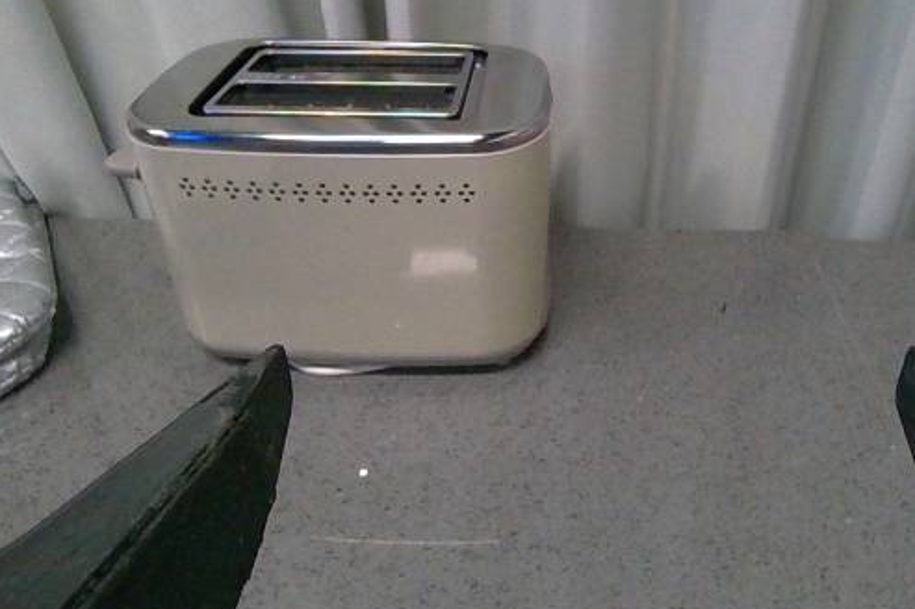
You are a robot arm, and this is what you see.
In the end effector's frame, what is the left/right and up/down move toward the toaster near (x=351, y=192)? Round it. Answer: 10 centimetres to the left; 14 centimetres down
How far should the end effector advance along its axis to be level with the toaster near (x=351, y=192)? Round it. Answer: about 29 centimetres
